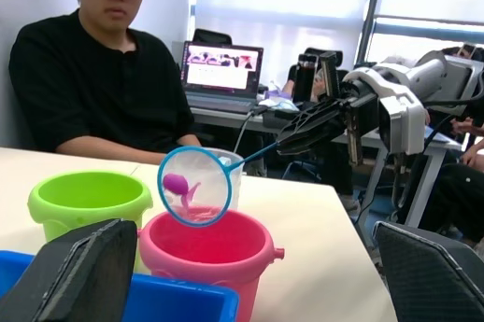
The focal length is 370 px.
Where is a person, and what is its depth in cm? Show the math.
Pixel: (101, 82)
Edges: (23, 114), (170, 54)
Size in the image = sqrt((170 - 23)**2 + (114 - 54)**2) = 159 px
Physical size ~ 44.3 cm
Distance from the camera = focal length * physical size / size in the image = 370 * 44.3 / 159 = 103.1 cm
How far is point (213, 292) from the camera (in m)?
0.274
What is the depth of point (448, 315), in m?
0.069
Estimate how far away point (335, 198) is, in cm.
69.9
